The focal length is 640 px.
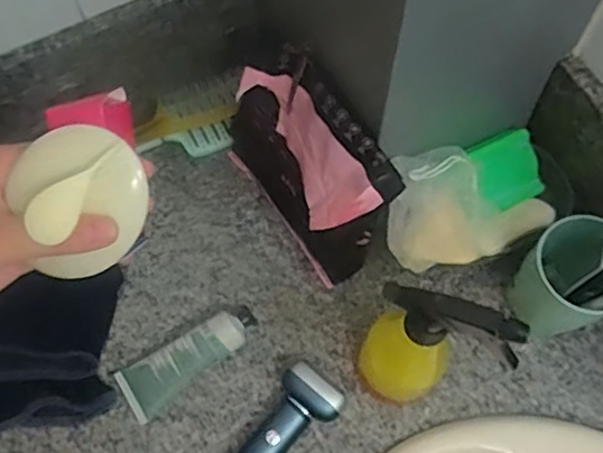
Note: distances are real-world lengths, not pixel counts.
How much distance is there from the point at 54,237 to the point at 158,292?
1.084 ft

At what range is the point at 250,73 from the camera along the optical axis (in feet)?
1.849

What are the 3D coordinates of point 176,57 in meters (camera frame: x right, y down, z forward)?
(-0.124, -0.167, 0.638)

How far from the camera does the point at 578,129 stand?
0.571m

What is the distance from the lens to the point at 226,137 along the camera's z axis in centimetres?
67.3

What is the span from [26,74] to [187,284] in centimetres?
23.8

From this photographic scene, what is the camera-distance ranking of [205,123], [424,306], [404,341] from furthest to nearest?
[205,123]
[404,341]
[424,306]

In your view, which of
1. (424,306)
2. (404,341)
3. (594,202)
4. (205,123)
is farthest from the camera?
(205,123)

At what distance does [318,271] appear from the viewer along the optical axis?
63.1 cm

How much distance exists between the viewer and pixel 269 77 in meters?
0.565

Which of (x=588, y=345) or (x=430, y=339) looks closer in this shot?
(x=430, y=339)

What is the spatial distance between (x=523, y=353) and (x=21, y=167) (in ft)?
1.544

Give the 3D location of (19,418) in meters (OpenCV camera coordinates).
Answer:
(-0.247, 0.169, 0.564)

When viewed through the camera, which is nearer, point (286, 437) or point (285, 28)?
point (286, 437)

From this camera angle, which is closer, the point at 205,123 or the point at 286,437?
the point at 286,437

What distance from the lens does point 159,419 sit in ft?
1.887

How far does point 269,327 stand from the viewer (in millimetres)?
610

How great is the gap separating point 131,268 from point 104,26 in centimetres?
22.6

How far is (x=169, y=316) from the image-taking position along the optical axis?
2.015 ft

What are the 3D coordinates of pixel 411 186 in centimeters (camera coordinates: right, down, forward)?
(9.2, -3.3, 53.5)

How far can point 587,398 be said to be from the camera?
588 millimetres

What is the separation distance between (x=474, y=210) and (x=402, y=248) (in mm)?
71

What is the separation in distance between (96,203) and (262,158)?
13.08 inches
